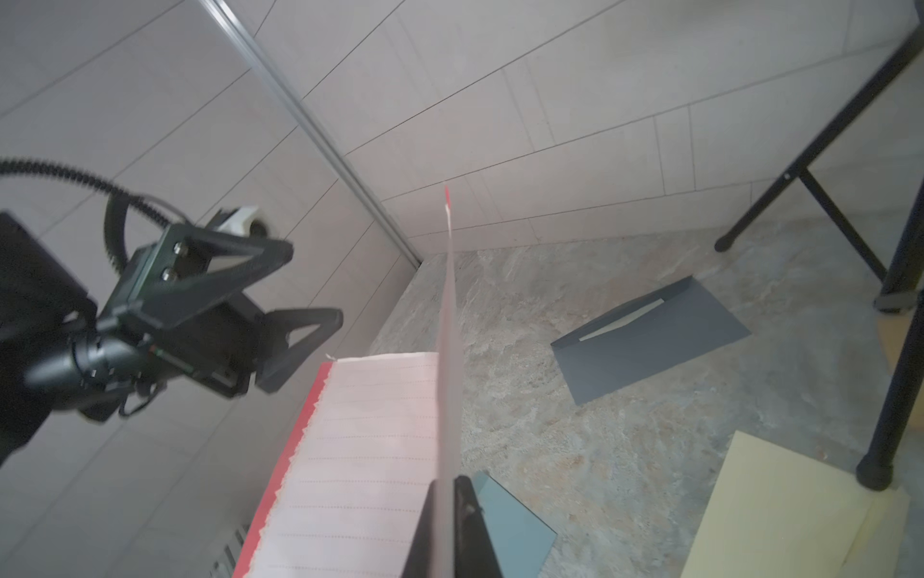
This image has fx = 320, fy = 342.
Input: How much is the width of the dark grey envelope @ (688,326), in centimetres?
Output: Approximately 11.0 cm
